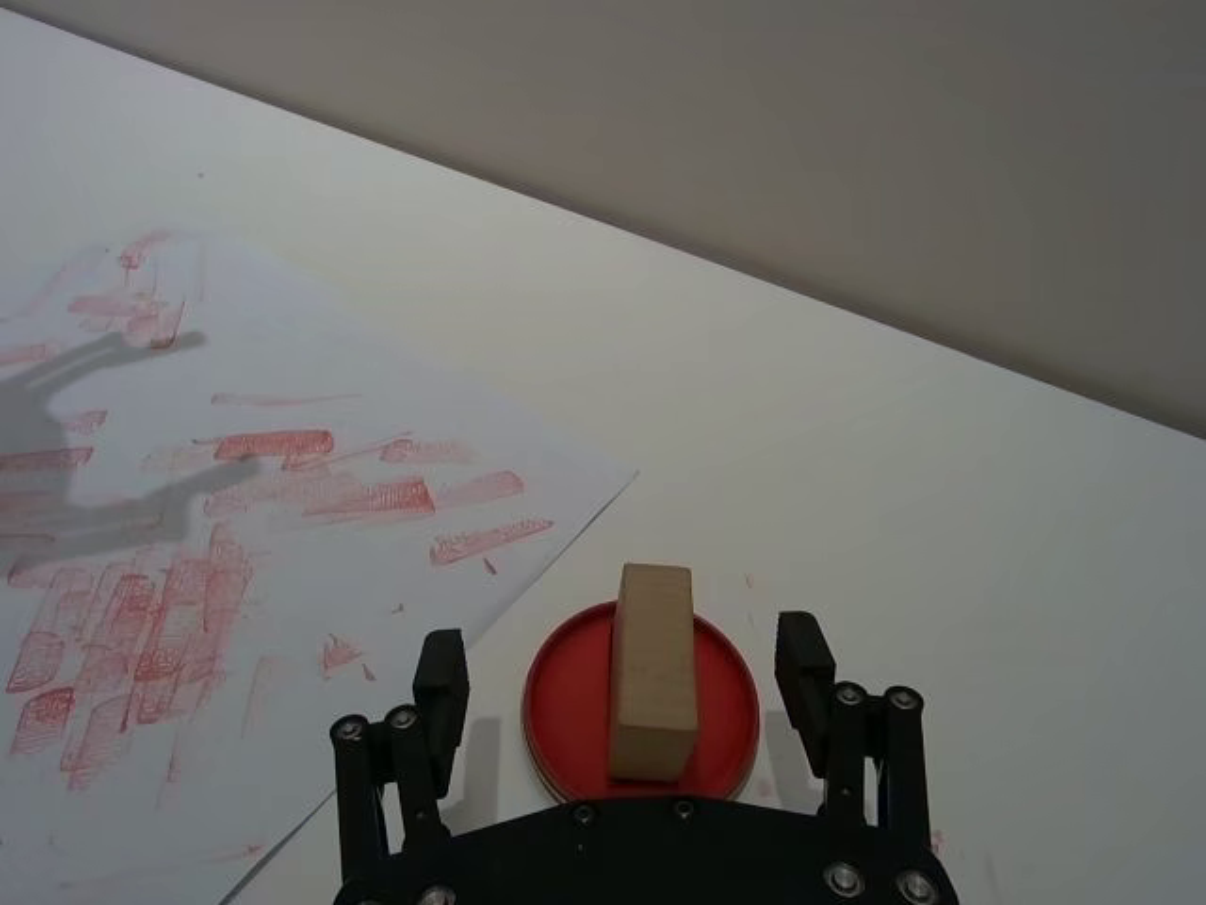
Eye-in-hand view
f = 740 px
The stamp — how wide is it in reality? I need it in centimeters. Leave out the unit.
2.0
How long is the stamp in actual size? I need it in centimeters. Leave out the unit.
5.5
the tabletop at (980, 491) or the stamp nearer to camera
stamp
